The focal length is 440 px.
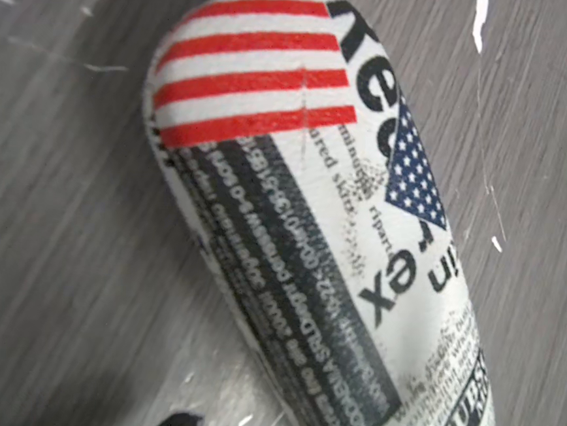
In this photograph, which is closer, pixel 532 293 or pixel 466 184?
pixel 466 184

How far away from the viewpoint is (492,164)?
0.165m

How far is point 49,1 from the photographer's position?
0.105 m

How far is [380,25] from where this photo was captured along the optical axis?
0.138m

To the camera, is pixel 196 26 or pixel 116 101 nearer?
pixel 196 26

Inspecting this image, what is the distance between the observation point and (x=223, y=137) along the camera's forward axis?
0.283ft

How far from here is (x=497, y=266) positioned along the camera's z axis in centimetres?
16.9

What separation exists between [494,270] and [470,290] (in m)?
0.016

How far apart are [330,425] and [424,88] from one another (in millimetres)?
105

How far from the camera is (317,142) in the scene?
0.090m

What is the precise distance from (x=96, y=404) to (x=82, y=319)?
0.019 m

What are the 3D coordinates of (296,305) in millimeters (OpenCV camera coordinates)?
(4, 17, 92)

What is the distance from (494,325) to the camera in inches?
6.74

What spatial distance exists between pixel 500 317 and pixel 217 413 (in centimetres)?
11.7

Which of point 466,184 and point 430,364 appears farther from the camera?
point 466,184

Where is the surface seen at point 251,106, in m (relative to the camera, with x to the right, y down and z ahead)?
(-0.005, -0.019, 0.086)

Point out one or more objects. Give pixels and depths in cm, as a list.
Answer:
- flag case (318, 237): 9.0 cm

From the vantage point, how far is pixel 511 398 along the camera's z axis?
0.588 feet
